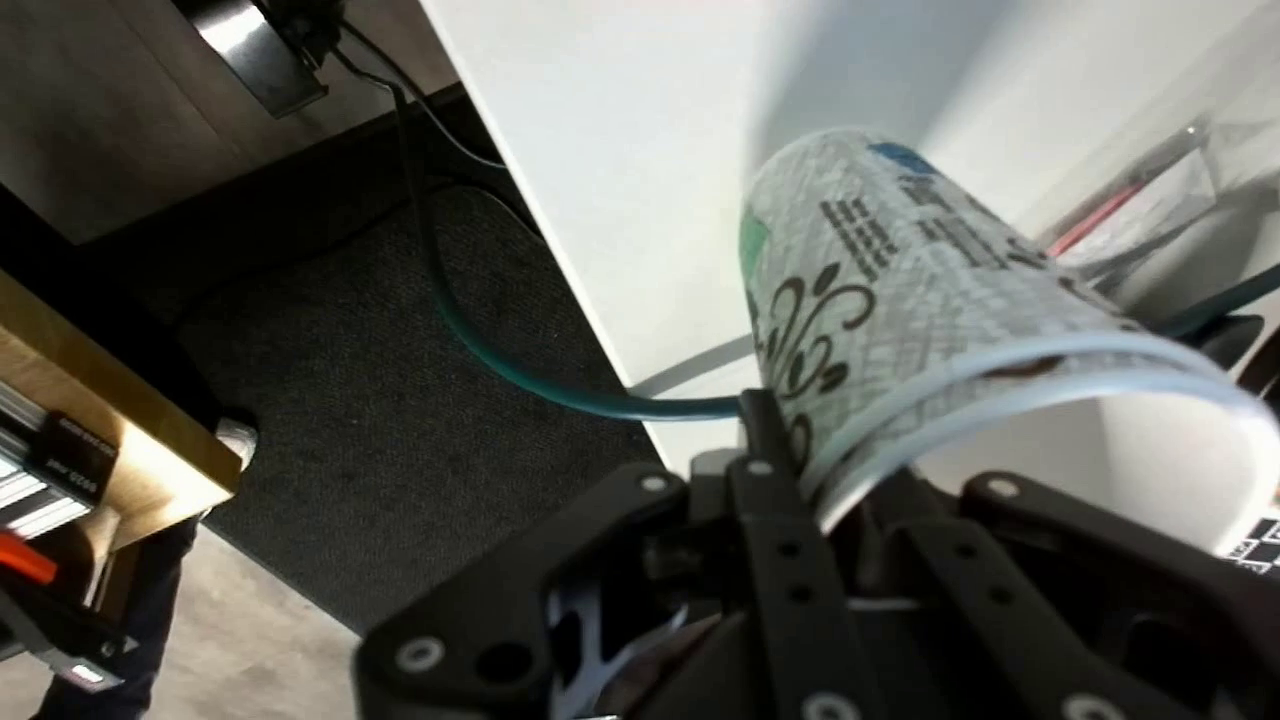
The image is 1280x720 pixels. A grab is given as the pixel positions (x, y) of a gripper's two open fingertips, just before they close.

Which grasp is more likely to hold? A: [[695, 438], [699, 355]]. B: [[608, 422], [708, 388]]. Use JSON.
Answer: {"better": "A", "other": "slips"}

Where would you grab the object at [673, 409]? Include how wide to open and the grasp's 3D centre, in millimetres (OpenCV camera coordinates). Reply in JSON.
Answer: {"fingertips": [[660, 378], [660, 430]], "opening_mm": 29, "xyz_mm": [6, 17, 290]}

